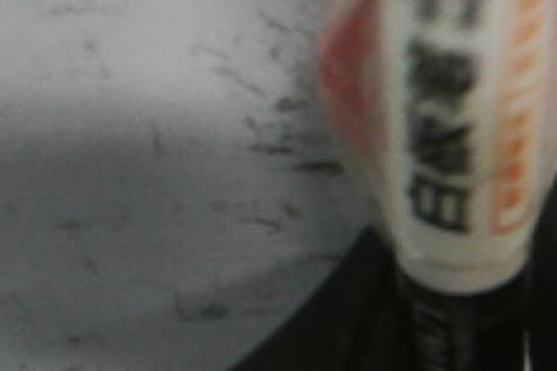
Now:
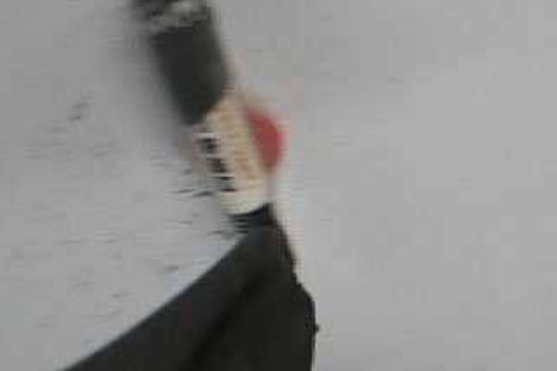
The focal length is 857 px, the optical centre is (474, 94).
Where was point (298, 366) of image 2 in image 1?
on the gripper
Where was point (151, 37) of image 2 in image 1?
out of view
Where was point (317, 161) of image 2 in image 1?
out of view
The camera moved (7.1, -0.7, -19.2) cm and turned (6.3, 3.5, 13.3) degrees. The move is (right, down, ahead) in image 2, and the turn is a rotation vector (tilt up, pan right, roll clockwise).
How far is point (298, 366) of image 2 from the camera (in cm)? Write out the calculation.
Same point in image 1: it moves with the camera, so can't triangulate
Estimated depth ≈ 11.7 cm
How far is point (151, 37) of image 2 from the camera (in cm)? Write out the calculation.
Same point in image 1: out of view, so can't triangulate
Estimated depth ≈ 25.3 cm
